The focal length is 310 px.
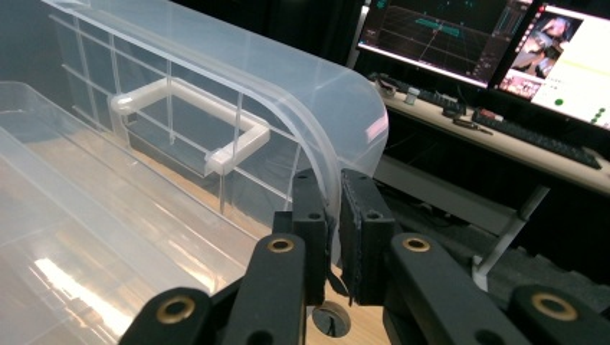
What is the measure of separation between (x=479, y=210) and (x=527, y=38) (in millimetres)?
759

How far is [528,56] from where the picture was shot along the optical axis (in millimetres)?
1224

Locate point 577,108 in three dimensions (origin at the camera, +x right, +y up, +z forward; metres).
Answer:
(1.058, 0.248, 1.202)

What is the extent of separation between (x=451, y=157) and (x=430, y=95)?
1.916 ft

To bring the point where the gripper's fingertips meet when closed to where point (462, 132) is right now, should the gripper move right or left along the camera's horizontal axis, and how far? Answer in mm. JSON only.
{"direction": "right", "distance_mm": 490}

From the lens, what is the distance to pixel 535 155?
983 mm

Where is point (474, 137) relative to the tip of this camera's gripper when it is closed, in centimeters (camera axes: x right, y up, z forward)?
(52.2, 11.7, 86.1)

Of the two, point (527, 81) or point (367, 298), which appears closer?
point (367, 298)

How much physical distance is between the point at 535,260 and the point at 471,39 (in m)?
1.40

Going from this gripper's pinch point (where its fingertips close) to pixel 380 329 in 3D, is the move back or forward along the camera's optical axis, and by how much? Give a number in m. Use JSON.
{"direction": "forward", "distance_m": 0.269}

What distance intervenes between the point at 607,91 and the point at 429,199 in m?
0.79

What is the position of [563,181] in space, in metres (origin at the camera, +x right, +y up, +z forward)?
(0.728, -0.026, 0.873)

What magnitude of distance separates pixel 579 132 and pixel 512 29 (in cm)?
50.7

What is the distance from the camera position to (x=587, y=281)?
180.3 cm

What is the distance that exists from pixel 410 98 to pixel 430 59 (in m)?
0.37

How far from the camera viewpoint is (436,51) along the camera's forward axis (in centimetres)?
137.3

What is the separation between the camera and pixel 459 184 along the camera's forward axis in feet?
5.23

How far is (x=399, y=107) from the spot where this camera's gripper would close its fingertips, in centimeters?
102.4

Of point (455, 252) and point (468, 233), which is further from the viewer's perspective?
point (468, 233)

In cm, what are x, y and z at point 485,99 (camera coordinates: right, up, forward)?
(81.0, 32.5, 139.0)

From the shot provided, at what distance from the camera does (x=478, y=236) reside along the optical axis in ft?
6.31

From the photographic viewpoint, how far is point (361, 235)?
0.256ft

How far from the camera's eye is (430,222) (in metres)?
1.93

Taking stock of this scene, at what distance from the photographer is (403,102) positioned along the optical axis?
1144 millimetres

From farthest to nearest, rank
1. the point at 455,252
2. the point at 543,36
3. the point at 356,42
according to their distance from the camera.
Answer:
the point at 455,252, the point at 356,42, the point at 543,36

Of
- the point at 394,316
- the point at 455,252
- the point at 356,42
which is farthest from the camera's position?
the point at 455,252

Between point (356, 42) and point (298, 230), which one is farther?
point (356, 42)
